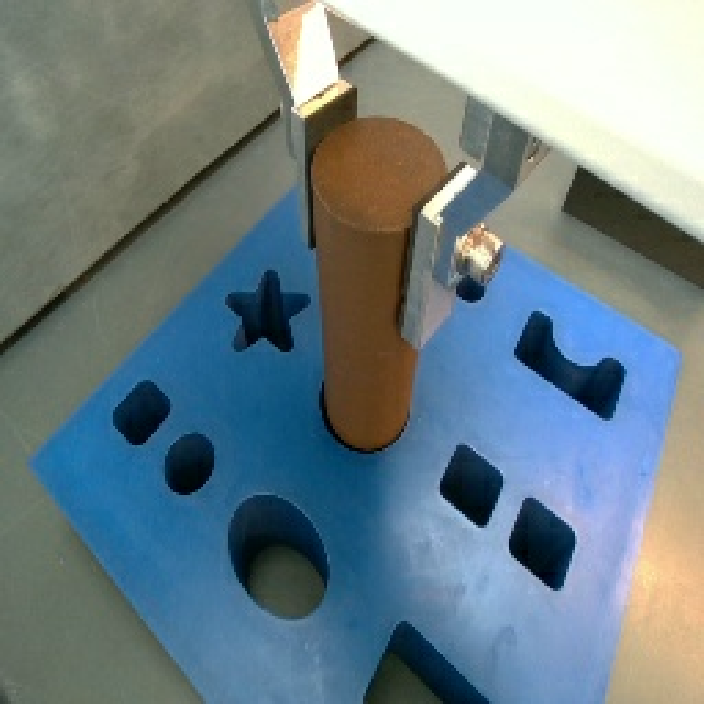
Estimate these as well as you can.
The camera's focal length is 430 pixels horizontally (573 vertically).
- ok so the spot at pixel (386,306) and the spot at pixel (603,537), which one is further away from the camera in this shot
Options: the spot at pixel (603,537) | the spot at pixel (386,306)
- the spot at pixel (603,537)
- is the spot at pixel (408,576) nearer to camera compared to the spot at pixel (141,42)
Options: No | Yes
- Yes
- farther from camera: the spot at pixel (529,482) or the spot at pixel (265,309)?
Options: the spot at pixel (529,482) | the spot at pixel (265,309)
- the spot at pixel (265,309)
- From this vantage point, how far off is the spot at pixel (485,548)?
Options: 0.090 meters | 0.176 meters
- 0.176 meters
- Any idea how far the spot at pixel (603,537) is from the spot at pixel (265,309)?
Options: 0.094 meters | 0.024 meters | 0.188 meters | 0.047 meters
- 0.188 meters
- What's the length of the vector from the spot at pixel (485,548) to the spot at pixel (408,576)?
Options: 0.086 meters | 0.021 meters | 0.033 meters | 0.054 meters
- 0.033 meters
